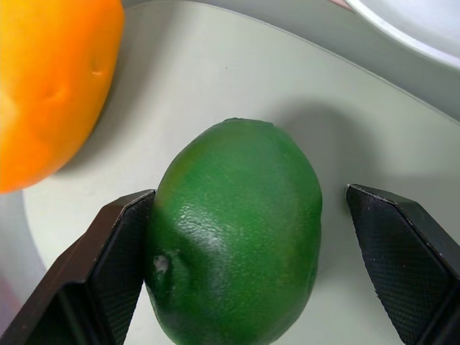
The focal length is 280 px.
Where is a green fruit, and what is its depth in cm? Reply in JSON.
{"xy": [232, 244], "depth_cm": 6.6}
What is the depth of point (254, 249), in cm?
6.6
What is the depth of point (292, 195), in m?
0.07
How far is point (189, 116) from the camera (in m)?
0.13
